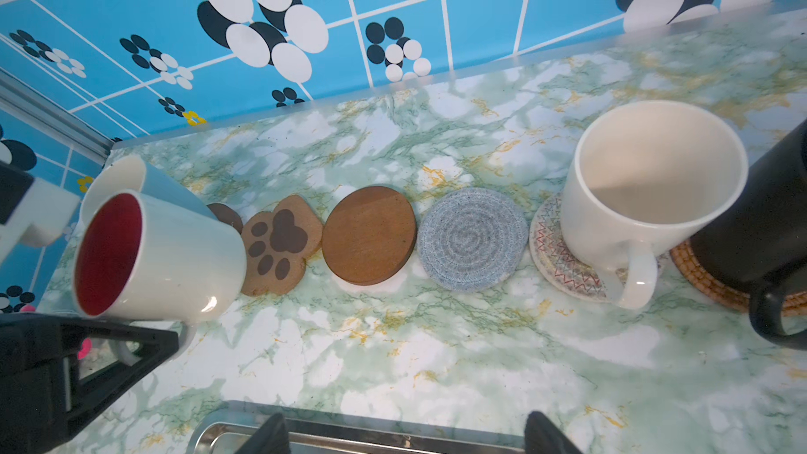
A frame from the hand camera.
the light blue cup ahead of fingertips along the approach axis: 27.2 centimeters.
the dark brown coaster at [371, 224] ahead of fingertips along the approach axis: 25.1 centimeters.
the tan rattan round coaster at [723, 294] ahead of fingertips along the approach axis: 13.4 centimeters.
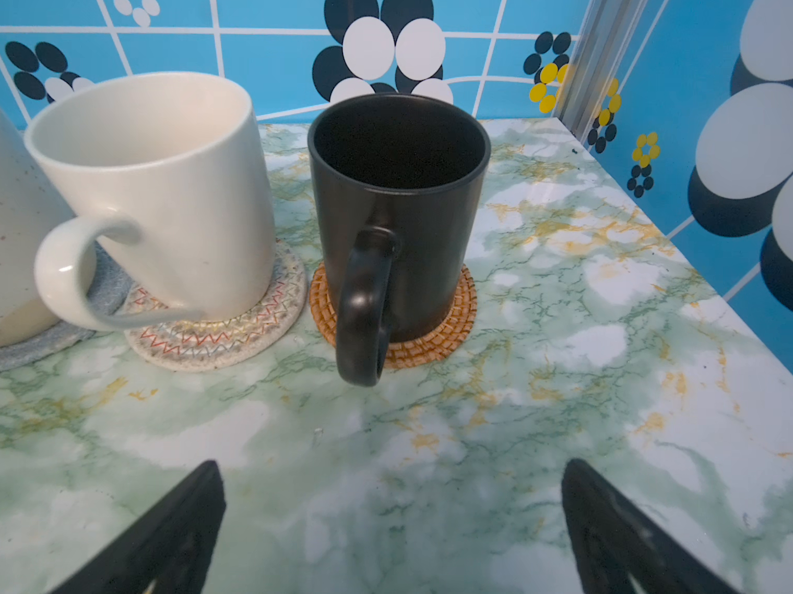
the tan rattan coaster at [411, 353] ahead of fingertips along the approach axis: 9.8 centimeters.
the grey woven coaster at [111, 281] ahead of fingertips along the approach axis: 13.2 centimeters.
the whitish woven coaster at [191, 347] ahead of fingertips along the approach axis: 9.4 centimeters.
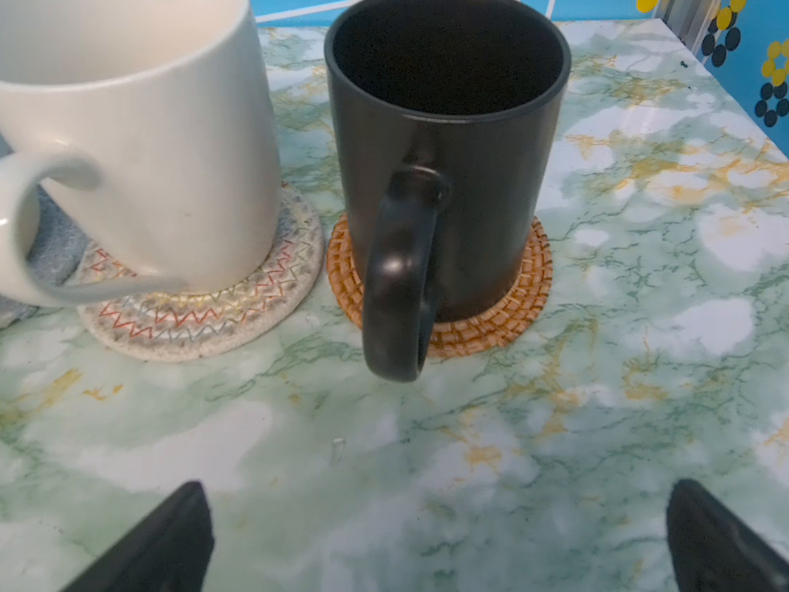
the grey woven coaster at [60, 240] ahead of fingertips along the approach axis: 13.2 centimeters.
the tan rattan coaster at [463, 337] ahead of fingertips along the approach axis: 9.8 centimeters.
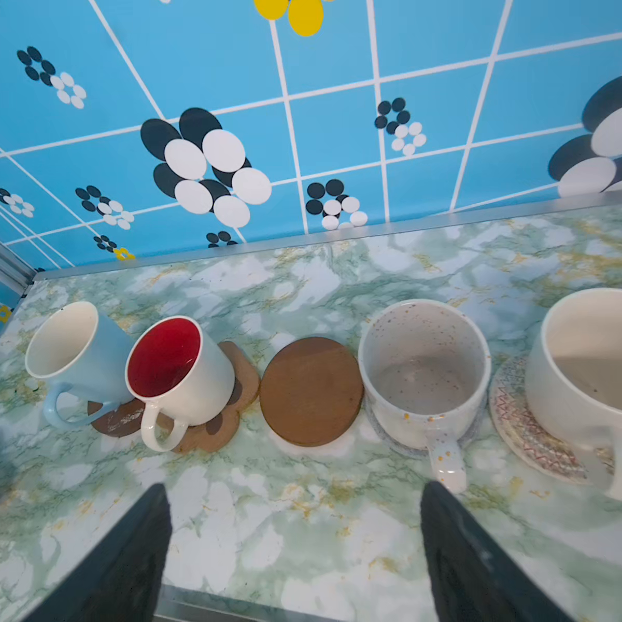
the speckled mug at [409, 390] ahead of fingertips along the approach axis: 19.9 centimeters.
